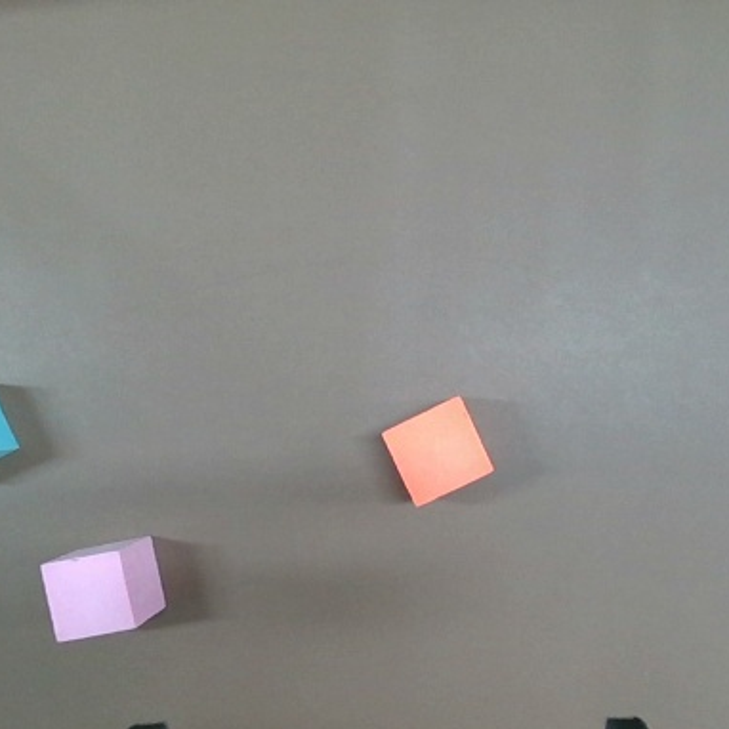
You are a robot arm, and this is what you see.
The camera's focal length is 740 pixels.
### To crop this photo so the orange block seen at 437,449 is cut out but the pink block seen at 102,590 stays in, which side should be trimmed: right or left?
Right.

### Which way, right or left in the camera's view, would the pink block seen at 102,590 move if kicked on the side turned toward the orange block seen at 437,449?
Left.

